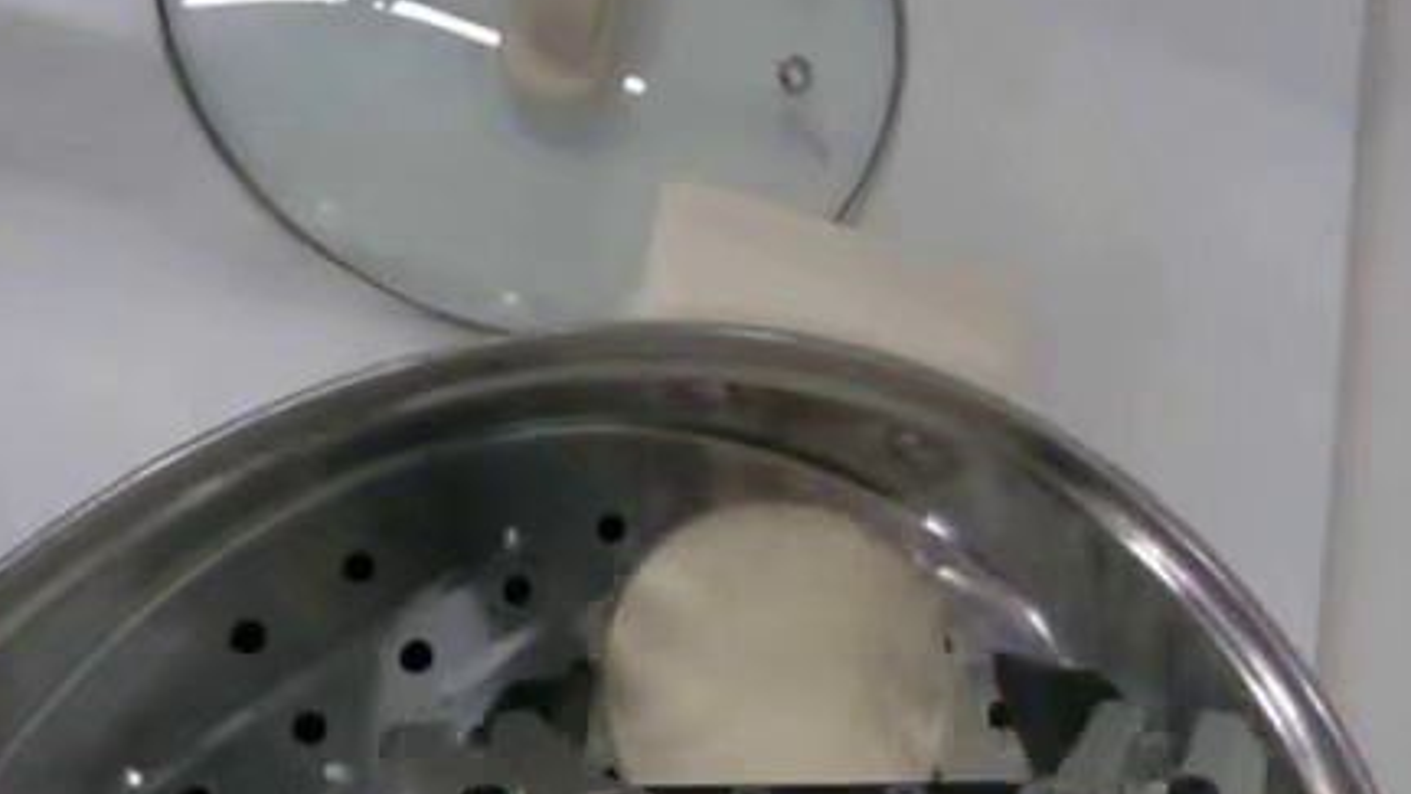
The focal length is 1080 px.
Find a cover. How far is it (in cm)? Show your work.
Position in the image: (354, 112)
Endpoints: (187, 75), (896, 75)
Span in the image = 896 − 187 = 709 px
Real span ≈ 26.9 cm
Depth = focal length × real span / span in the image = 1080 × 26.9 / 709 = 41.0 cm
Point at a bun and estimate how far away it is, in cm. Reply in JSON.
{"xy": [772, 635], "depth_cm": 24.1}
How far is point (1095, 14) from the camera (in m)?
0.484
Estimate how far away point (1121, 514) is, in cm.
22.9
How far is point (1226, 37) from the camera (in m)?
0.503
